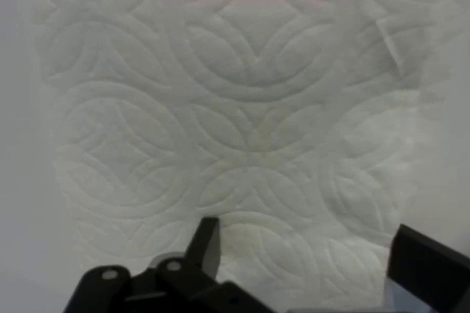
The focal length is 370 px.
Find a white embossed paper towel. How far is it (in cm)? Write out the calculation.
Pixel: (256, 136)
Endpoints: (55, 155), (413, 155)
Span in the image = 413 − 55 = 358 px
True span ≈ 14.3 cm
Depth = focal length × true span / span in the image = 370 × 14.3 / 358 = 14.8 cm
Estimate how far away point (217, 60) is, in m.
0.132
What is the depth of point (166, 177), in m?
0.152
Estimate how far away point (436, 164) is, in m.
0.140
